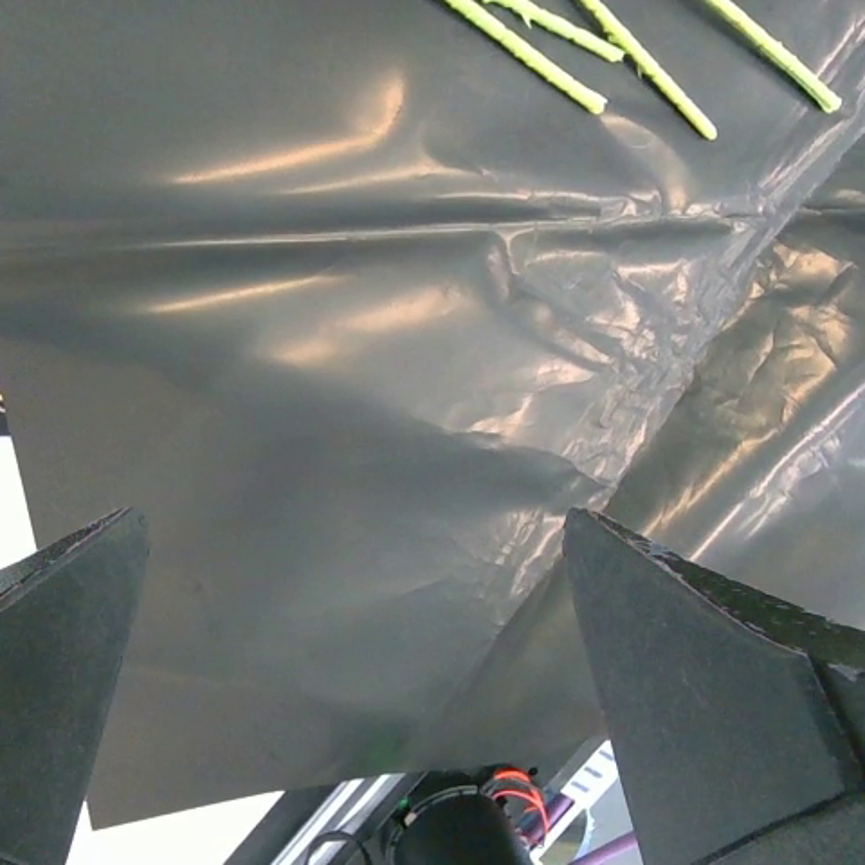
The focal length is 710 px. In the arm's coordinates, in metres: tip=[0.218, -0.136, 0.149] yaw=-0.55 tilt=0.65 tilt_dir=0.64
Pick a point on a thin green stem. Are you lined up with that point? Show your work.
Thin green stem: pixel (779, 54)
Going straight down, the gripper lands at: (262, 393)
Offset right in the image ~ 0.213 m
Offset up in the image ~ 0.128 m
Image right, in the arm's axes = (cos(yaw), sin(yaw)) = (cos(-0.55), sin(-0.55)) = (0.853, -0.523)
Image up, in the arm's axes = (-sin(yaw), cos(yaw)) = (0.523, 0.853)
Move = offset right * image right + offset up * image up = 0.213 * (0.853, -0.523) + 0.128 * (0.523, 0.853) = (0.249, -0.002) m
New position = tip + move = (0.218, -0.136) + (0.249, -0.002) = (0.467, -0.138) m
Distance to move = sqrt(0.249**2 + (-0.002)**2) = 0.249 m
Lined up (within 0.02 m)? 0.249 >= 0.02, so no
